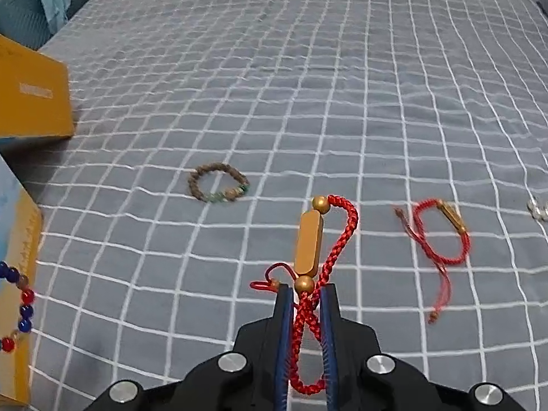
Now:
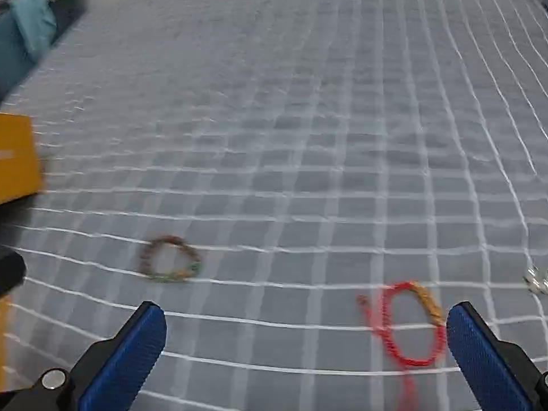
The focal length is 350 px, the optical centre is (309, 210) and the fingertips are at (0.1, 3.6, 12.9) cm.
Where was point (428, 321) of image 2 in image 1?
[454, 231]
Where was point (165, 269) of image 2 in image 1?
[214, 190]
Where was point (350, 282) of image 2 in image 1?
[386, 199]
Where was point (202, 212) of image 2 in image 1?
[242, 147]
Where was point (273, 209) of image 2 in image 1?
[309, 145]
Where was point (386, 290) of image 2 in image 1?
[417, 206]
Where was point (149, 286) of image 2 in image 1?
[197, 205]
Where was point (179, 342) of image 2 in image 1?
[234, 248]
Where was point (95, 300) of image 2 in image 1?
[140, 220]
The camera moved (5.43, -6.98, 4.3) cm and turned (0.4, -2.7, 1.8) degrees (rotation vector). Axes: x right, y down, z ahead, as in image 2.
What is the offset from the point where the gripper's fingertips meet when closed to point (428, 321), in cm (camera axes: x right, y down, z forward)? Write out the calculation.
Same point in image 1: (454, 231)
Lens distortion: too large to triangulate
Depth by eye: about 25.1 cm
Right of the camera: about 9.2 cm
Down from the camera: about 8.7 cm
Offset = (right, down, depth) - fingertips = (9.2, 8.7, 25.1) - (0.1, 3.6, 12.9) = (9.1, 5.1, 12.2) cm
Would the fingertips close on that exact spot? no
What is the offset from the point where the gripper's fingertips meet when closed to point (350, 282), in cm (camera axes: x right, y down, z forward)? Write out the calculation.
Same point in image 1: (386, 199)
Lens distortion: small
Corrected for the turn = (386, 199) rotated by (-0.4, 2.7, -1.8) degrees = (403, 199)
Disparity in y = 199 - 282 = -83 px
Pixels from centre = 199 - 210 = -11 px
Depth = (focal length * move down - pixels from centre * move ahead) / disparity = (350 * (-6.98) - (-11) * 4.3) / (-83) = (-2443 - (-47.3)) / (-83) = -2395.7 / (-83) = 28.9 cm
Right of the camera: about 3.4 cm
Down from the camera: about 6.1 cm
Offset = (right, down, depth) - fingertips = (3.4, 6.1, 28.9) - (0.1, 3.6, 12.9) = (3.3, 2.5, 16.0) cm
Would the fingertips close on that exact spot? no
